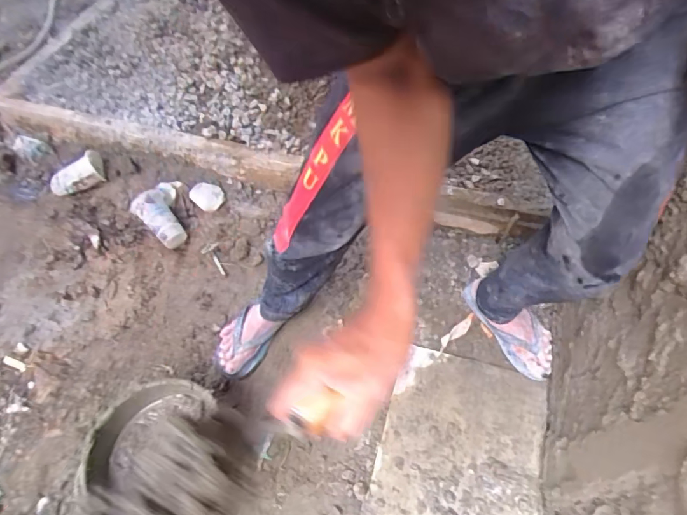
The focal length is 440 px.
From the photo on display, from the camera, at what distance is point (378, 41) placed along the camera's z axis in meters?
0.335

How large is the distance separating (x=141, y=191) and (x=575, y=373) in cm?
115.4

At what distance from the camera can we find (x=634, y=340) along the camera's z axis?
0.691m

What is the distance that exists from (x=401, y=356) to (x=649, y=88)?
415mm

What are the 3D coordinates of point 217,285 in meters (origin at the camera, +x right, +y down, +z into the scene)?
(-0.334, 0.073, 1.175)

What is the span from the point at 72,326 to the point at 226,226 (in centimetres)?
45.5

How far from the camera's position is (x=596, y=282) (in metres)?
0.658

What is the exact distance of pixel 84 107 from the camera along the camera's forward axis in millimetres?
1412

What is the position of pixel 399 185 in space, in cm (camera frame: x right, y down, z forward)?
(4.9, -6.4, 39.5)

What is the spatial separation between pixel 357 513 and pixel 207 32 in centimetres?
147.5

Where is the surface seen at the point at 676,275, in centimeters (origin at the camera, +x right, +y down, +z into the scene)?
(45.4, 2.5, 60.6)

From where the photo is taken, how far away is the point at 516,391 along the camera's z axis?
1000 millimetres

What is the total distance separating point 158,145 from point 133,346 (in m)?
0.600

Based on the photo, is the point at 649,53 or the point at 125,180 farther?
the point at 125,180

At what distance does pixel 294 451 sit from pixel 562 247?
26.69 inches

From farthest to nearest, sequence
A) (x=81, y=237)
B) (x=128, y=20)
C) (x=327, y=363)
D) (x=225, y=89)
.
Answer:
(x=128, y=20) → (x=225, y=89) → (x=81, y=237) → (x=327, y=363)

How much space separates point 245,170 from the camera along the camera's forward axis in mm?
1287

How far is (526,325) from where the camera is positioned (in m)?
1.034

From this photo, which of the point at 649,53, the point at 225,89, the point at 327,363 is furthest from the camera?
the point at 225,89

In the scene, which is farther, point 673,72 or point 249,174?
point 249,174

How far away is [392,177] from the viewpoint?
396 mm

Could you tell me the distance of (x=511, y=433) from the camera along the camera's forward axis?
0.947m

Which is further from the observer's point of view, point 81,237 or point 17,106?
point 17,106
